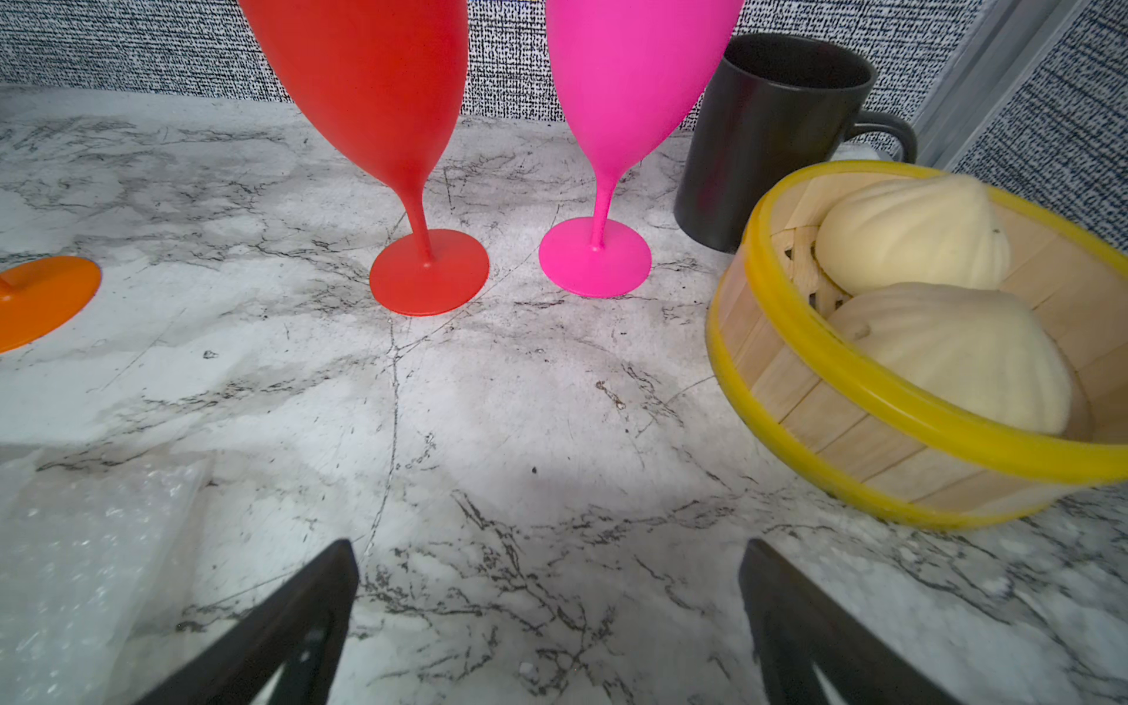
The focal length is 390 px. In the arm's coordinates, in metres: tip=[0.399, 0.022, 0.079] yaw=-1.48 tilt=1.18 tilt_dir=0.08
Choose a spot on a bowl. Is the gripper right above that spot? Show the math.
Bowl: pixel (906, 456)
Where the gripper would land: (548, 616)
Gap right in the picture ≈ 0.127 m
Gap up in the picture ≈ 0.040 m
Picture right, in the arm's axes = (cos(yaw), sin(yaw)) = (cos(-1.48), sin(-1.48)) = (0.091, -0.996)
Picture up, in the arm's axes = (-sin(yaw), cos(yaw)) = (0.996, 0.091)
Move = gap right * picture right + gap up * picture up = 0.127 * (0.091, -0.996) + 0.040 * (0.996, 0.091) = (0.051, -0.123) m
New position = tip + move = (0.399, 0.022) + (0.051, -0.123) = (0.450, -0.101) m
Length of the move = sqrt(0.051^2 + (-0.123)^2) = 0.133 m
Lined up (within 0.02 m)? 0.133 >= 0.02, so no
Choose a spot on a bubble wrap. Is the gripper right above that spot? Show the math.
Bubble wrap: pixel (88, 527)
Where the gripper would land: (548, 616)
Gap right in the picture ≈ -0.190 m
Gap up in the picture ≈ 0.027 m
Picture right, in the arm's axes = (cos(yaw), sin(yaw)) = (cos(-1.48), sin(-1.48)) = (0.091, -0.996)
Picture up, in the arm's axes = (-sin(yaw), cos(yaw)) = (0.996, 0.091)
Move = gap right * picture right + gap up * picture up = -0.190 * (0.091, -0.996) + 0.027 * (0.996, 0.091) = (0.010, 0.192) m
New position = tip + move = (0.399, 0.022) + (0.010, 0.192) = (0.409, 0.214) m
Length of the move = sqrt(0.010^2 + 0.192^2) = 0.192 m
Lined up (within 0.02 m)? 0.192 >= 0.02, so no
